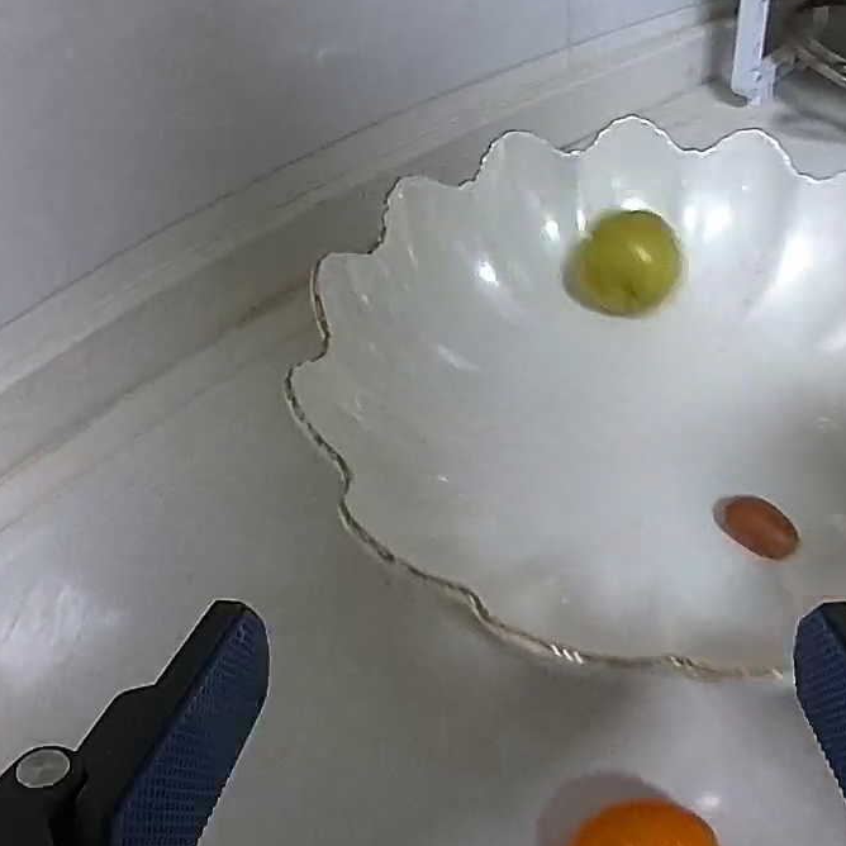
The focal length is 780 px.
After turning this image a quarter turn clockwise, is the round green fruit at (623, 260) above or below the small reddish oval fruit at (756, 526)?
Above
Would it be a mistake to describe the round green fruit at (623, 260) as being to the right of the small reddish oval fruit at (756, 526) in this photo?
Yes
